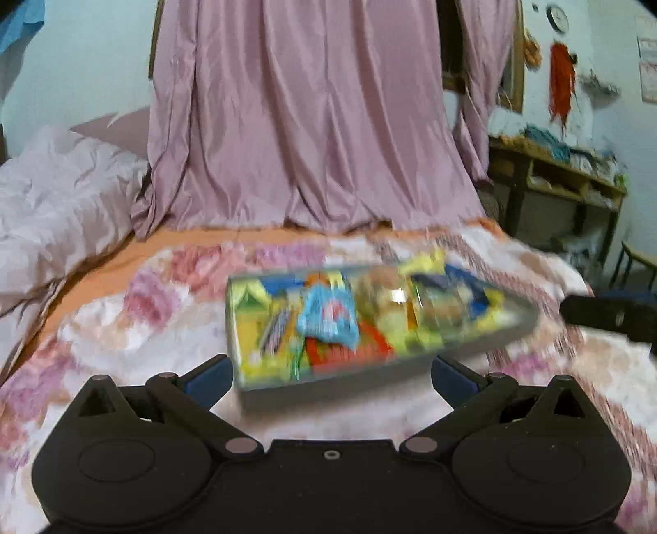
What is the depth value of the spot at pixel x=121, y=376? Tell me briefly.
About 0.241 m from the camera.
Order the spot at pixel x=274, y=280 and the spot at pixel x=175, y=122 by distance to the camera: which is closest? Tell me briefly.
The spot at pixel x=274, y=280, it seems.
What's the distance from my viewpoint to the spot at pixel x=126, y=278? Tell me briefly.
I'd say 0.517 m.
How far are the spot at pixel x=387, y=229 and the spot at pixel x=121, y=376 from each other? Tell me briefly.
0.748 m or so.
Distance from camera: which is greater, the spot at pixel x=240, y=319 or the spot at pixel x=387, y=229? Tell me briefly.
The spot at pixel x=387, y=229 sits farther back.
Is the spot at pixel x=271, y=304 out past 0.53 m from the camera? Write 1 for yes and 0 for no.
0
